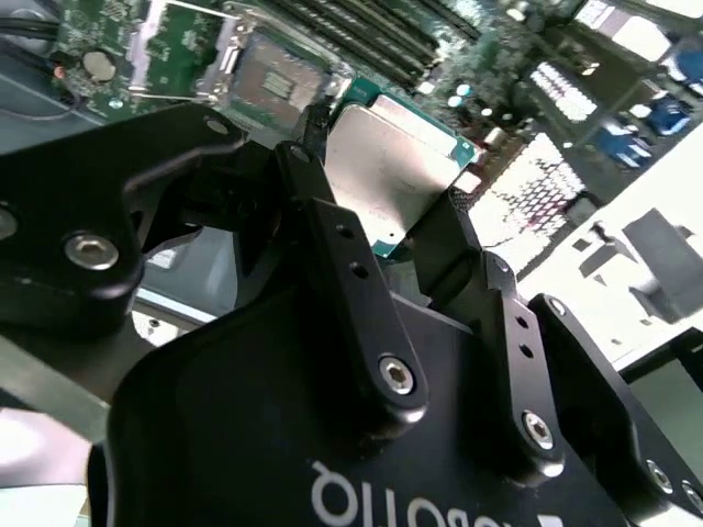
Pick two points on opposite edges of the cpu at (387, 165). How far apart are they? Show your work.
True span ≈ 4.5 cm
Endpoints: (337, 120), (429, 203)
Apparent span = √((429 − 337)² + (203 − 120)²) = 124 px
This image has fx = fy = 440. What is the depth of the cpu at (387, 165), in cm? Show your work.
Depth = focal length × true span ÷ apparent span = 440 × 4.5 ÷ 124 = 16.0 cm
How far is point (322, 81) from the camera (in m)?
0.305
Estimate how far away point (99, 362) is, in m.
0.063
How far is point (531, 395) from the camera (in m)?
0.083
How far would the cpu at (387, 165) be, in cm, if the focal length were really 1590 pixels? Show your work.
Depth = focal length × true span ÷ apparent span = 1590 × 4.5 ÷ 124 = 57.7 cm
